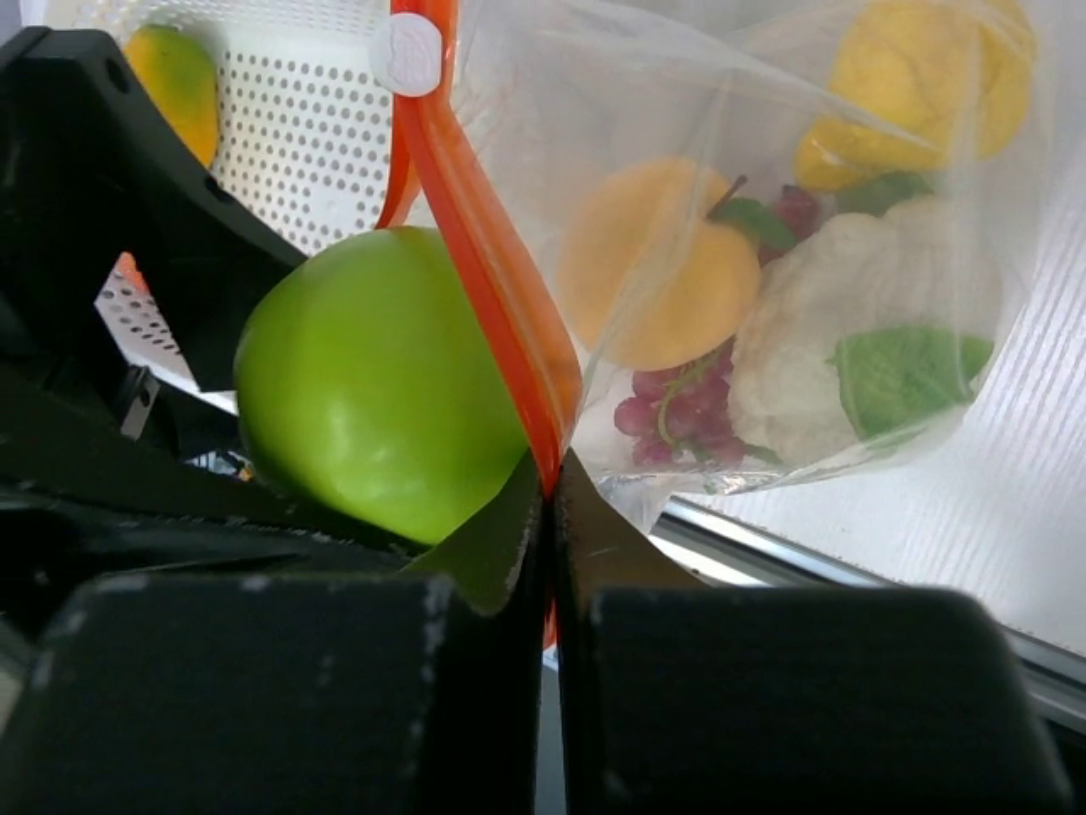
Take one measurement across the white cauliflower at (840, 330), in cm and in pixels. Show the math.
Actual size ~ 13.5 cm
Opposite edges: (732, 419), (973, 224)
Size in the image = sqrt((973 - 732)**2 + (419 - 224)**2) = 310 px
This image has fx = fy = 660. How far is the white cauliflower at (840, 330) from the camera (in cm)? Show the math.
Depth = focal length * actual size / size in the image = 660 * 13.5 / 310 = 28.7 cm
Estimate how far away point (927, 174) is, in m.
0.28
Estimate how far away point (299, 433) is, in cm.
14.3
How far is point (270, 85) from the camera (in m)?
0.44
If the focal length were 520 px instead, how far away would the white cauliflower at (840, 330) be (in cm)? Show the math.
Depth = focal length * actual size / size in the image = 520 * 13.5 / 310 = 22.6 cm
